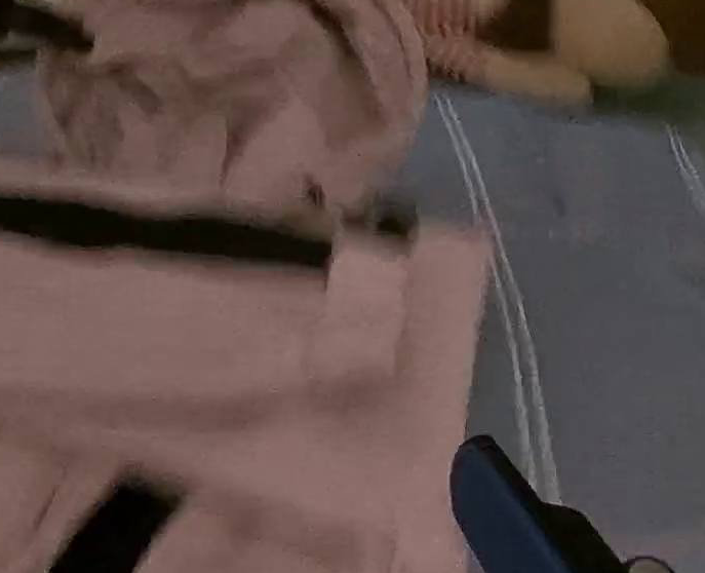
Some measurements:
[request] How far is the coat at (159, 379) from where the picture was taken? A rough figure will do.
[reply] approx. 30 cm
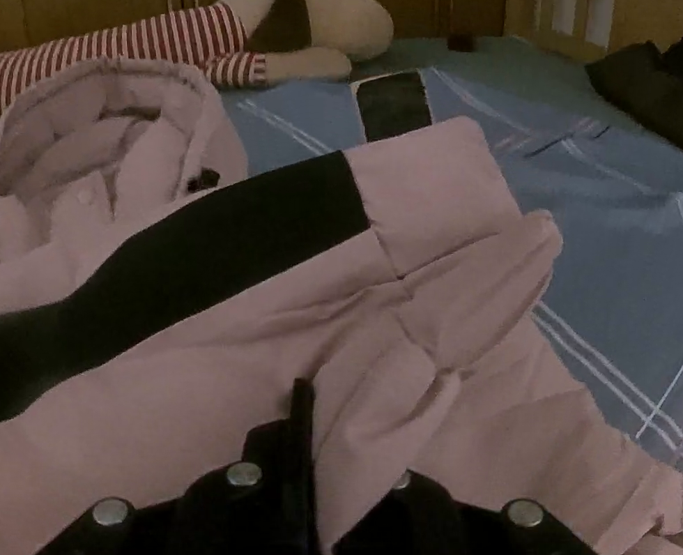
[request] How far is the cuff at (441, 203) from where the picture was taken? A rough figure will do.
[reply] approx. 13 cm
